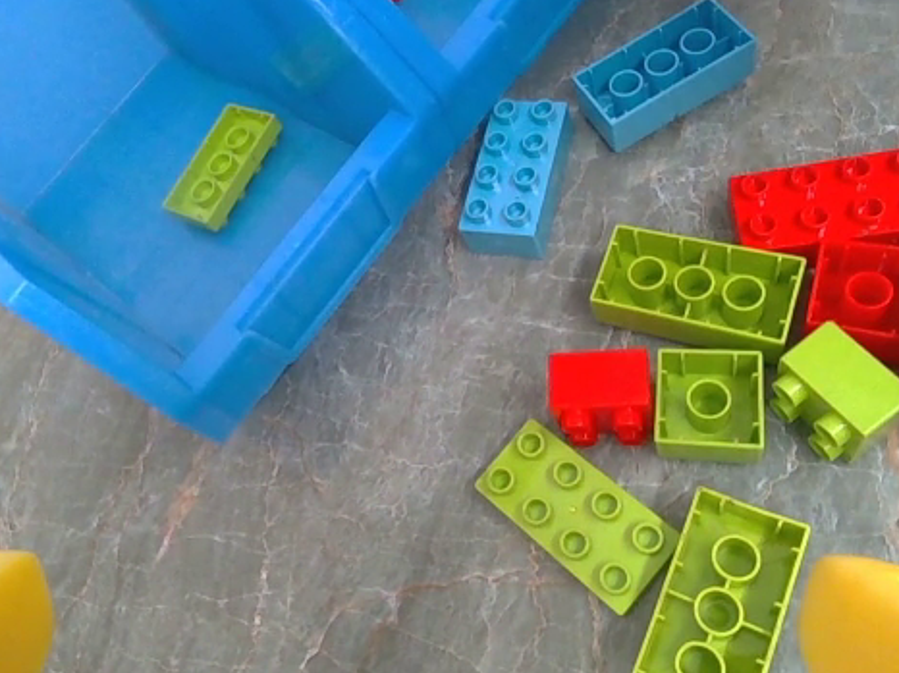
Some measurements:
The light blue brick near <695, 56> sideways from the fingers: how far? Right: 10.5 centimetres
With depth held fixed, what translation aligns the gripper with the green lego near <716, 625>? Right: 8.4 centimetres, down: 10.2 centimetres
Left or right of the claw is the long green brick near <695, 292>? Right
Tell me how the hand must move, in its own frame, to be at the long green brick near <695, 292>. Right: 9.5 centimetres, down: 3.8 centimetres, forward: 17.3 centimetres
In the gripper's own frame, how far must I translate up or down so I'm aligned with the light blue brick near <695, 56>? Up: 3.2 centimetres
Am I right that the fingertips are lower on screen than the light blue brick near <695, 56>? Yes
